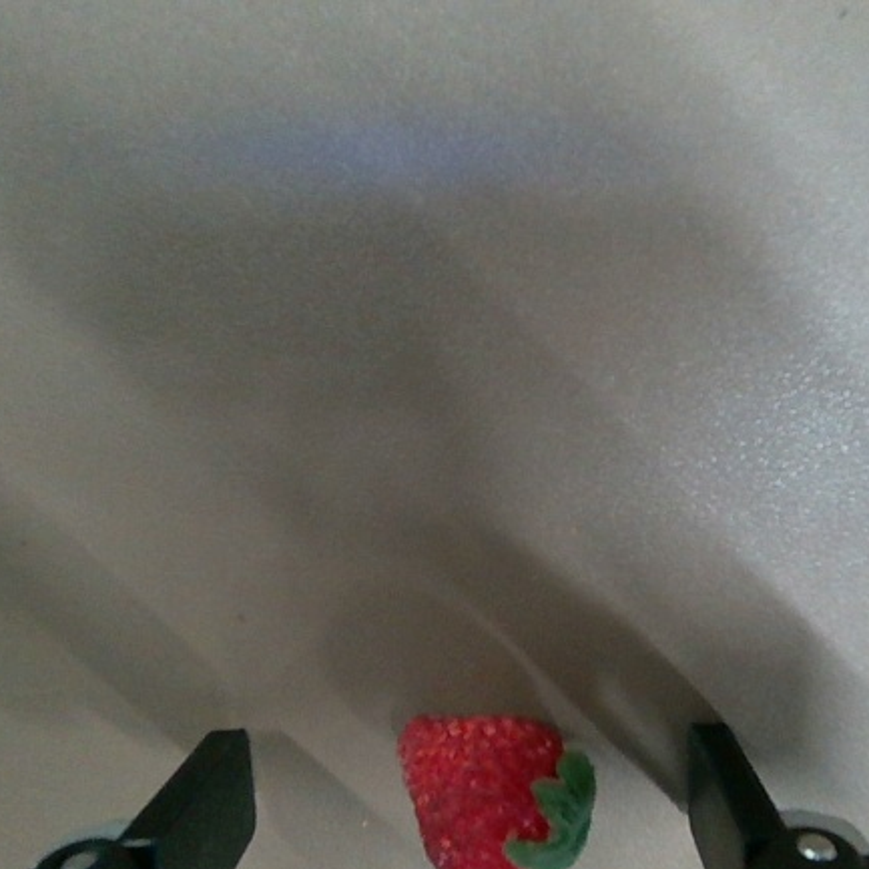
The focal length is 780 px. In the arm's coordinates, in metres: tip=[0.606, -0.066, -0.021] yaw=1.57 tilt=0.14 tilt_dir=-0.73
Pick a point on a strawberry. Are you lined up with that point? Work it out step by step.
Strawberry: pixel (502, 797)
Going straight down, the gripper lands at: (471, 767)
Offset right in the picture ≈ 0.011 m
Offset up in the picture ≈ 0.016 m, after correcting for the viewing angle (in raw pixels, the point is below the landing spot)
Picture right, in the arm's axes = (cos(yaw), sin(yaw)) = (cos(1.57), sin(1.57)) = (0.001, 1.000)
Picture up, in the arm's axes = (-sin(yaw), cos(yaw)) = (-1.000, 0.001)
Move = offset right * picture right + offset up * picture up = 0.011 * (0.001, 1.000) + 0.016 * (-1.000, 0.001) = (-0.016, 0.011) m
Goal = tip + move = (0.606, -0.066) + (-0.016, 0.011) = (0.590, -0.055) m
Length of the move = sqrt((-0.016)^2 + 0.011^2) = 0.019 m
Lined up (within 0.02 m)? 0.019 < 0.02, so yes
